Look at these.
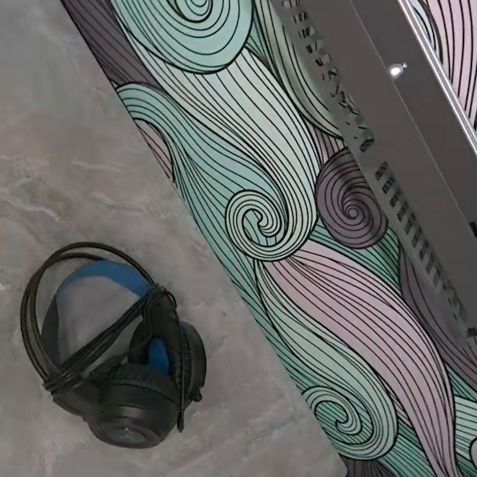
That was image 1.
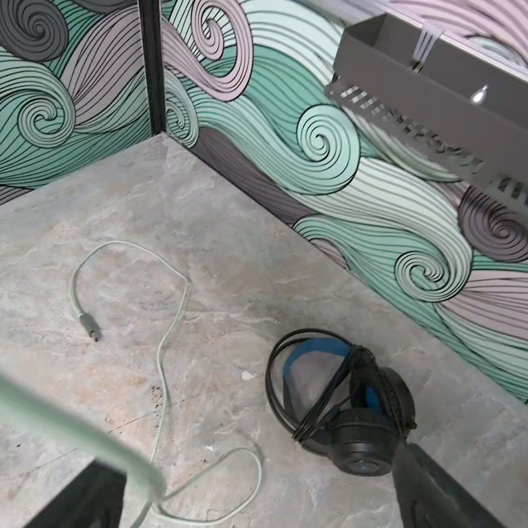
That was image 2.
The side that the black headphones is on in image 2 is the right.
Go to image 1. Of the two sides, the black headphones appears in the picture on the left.
